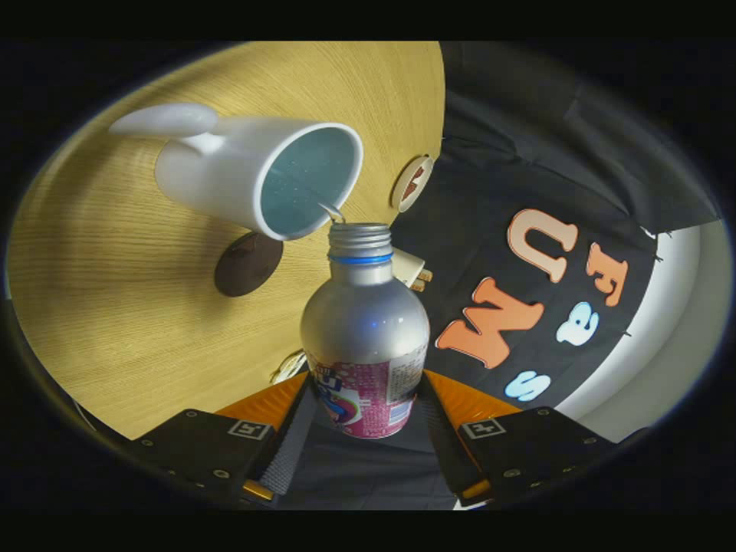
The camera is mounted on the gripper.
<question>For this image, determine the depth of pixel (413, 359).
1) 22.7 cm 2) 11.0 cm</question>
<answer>2</answer>
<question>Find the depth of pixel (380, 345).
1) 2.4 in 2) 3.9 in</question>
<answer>2</answer>
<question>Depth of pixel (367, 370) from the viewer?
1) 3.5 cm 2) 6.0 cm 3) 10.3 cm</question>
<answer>3</answer>
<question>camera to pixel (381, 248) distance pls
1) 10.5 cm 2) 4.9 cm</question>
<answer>1</answer>
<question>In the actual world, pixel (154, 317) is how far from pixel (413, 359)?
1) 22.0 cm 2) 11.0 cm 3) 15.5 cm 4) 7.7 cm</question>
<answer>1</answer>
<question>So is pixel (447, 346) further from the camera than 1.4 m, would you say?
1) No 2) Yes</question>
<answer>1</answer>
